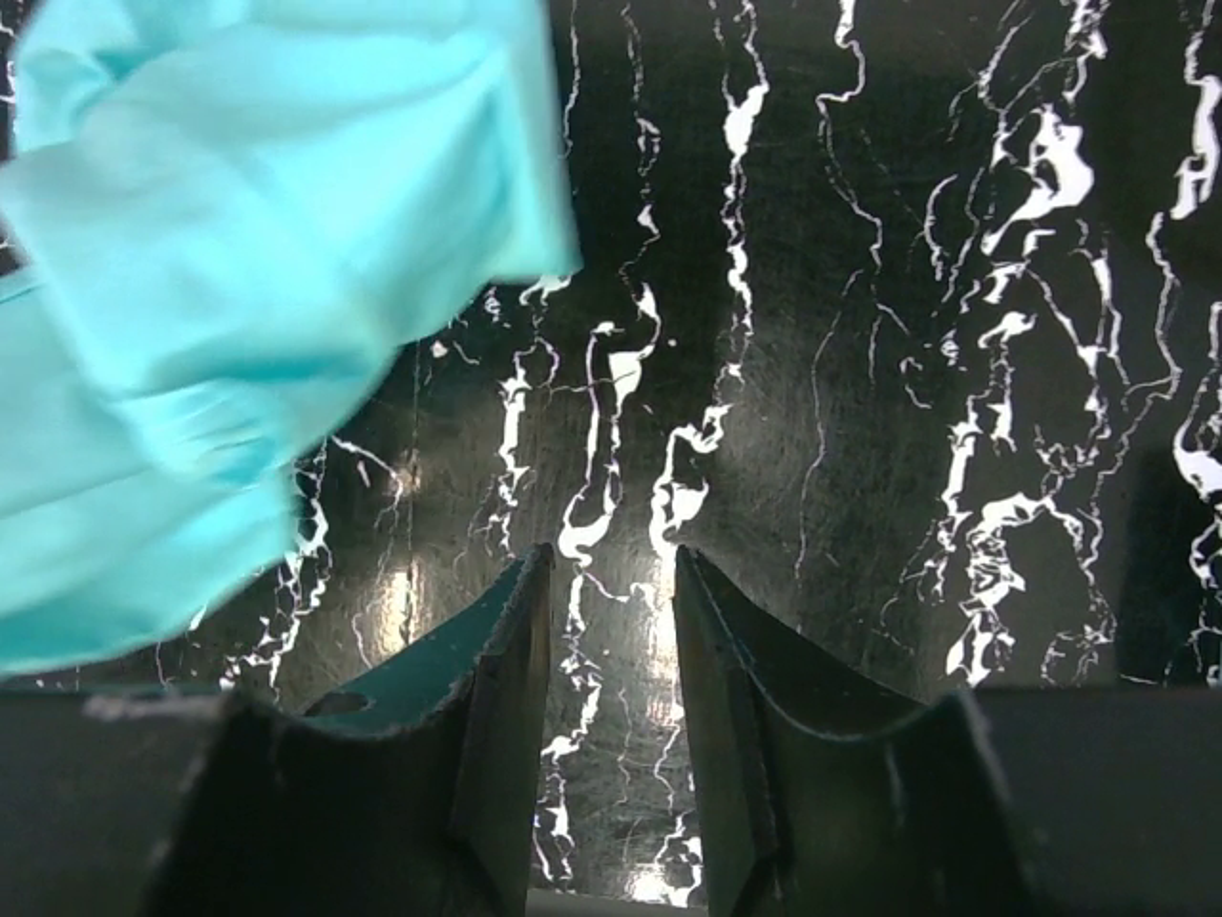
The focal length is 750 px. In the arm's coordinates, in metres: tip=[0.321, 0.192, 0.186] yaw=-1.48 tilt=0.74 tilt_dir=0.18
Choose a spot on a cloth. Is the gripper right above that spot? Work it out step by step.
Cloth: at (260, 191)
Going straight down, the gripper lands at: (647, 459)
Gap right in the image ≈ -0.092 m
Gap up in the image ≈ 0.084 m
Image right, in the arm's axes = (cos(yaw), sin(yaw)) = (cos(-1.48), sin(-1.48)) = (0.091, -0.996)
Image up, in the arm's axes = (-sin(yaw), cos(yaw)) = (0.996, 0.091)
Move = gap right · image right + gap up · image up = -0.092 · (0.091, -0.996) + 0.084 · (0.996, 0.091) = (0.075, 0.099) m
New position = tip + move = (0.321, 0.192) + (0.075, 0.099) = (0.396, 0.291) m
Length of the move = √(0.075² + 0.099²) = 0.124 m
Lined up (within 0.02 m)? 0.124 ≥ 0.02, so no
